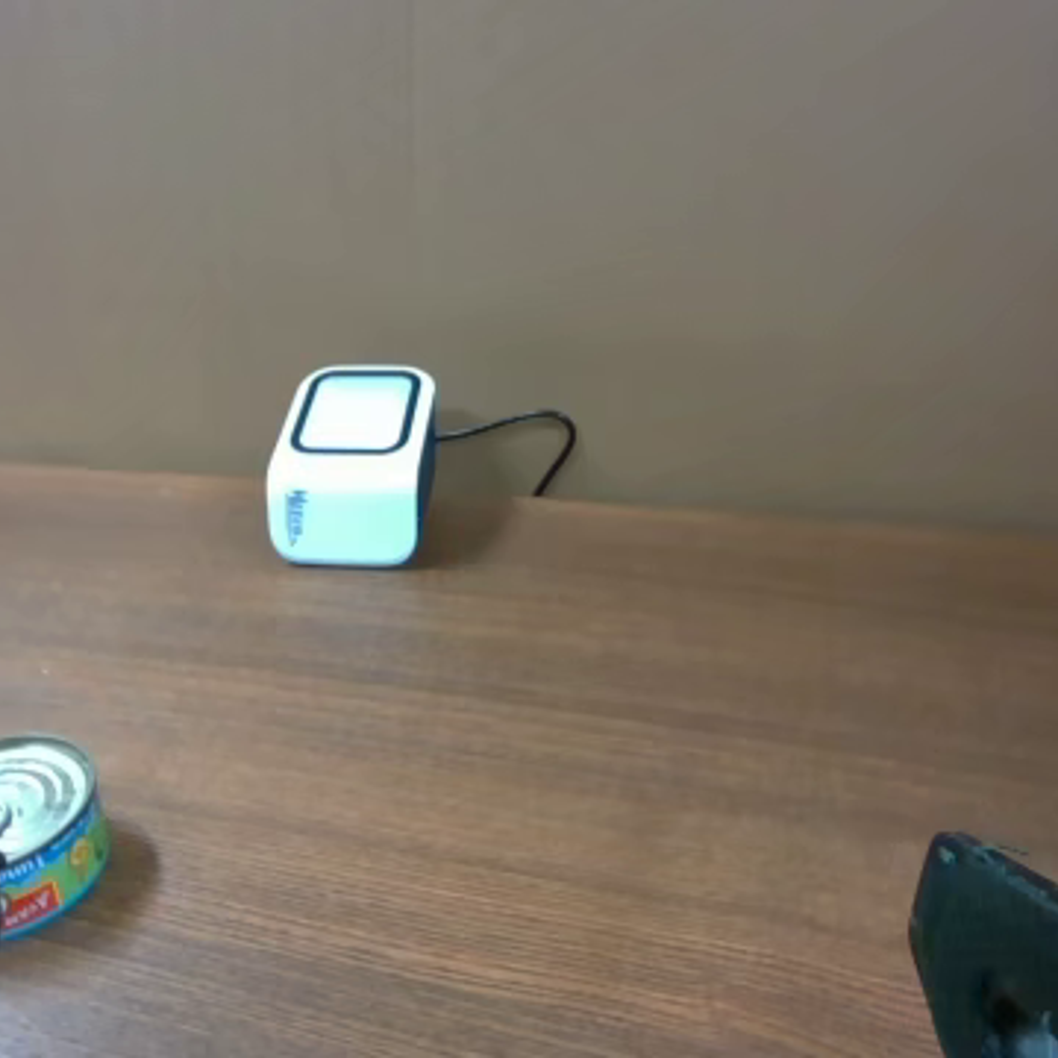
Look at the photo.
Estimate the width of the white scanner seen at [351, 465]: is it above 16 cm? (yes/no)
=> No
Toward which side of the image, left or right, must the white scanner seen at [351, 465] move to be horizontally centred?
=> Right
